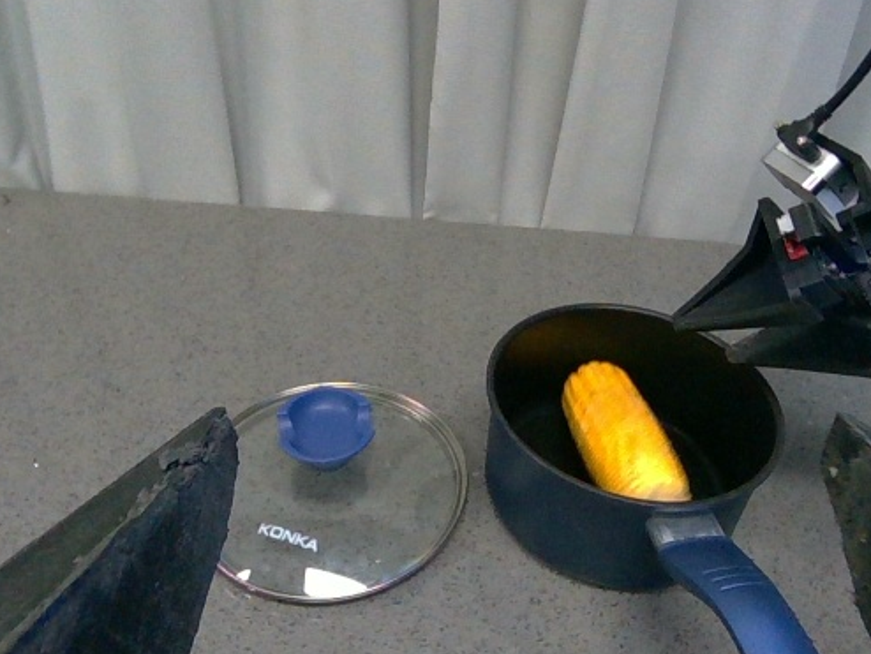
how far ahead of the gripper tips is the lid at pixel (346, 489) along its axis 241 millimeters more.
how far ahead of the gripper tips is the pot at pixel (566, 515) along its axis 181 millimeters more.
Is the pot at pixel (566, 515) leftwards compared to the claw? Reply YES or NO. NO
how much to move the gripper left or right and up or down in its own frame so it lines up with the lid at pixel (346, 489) It's 80 millimeters to the left and 248 millimeters down.
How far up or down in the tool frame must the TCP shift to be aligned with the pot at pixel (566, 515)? The gripper's vertical error to the pot at pixel (566, 515), expressed in its own frame, is 207 millimeters down.
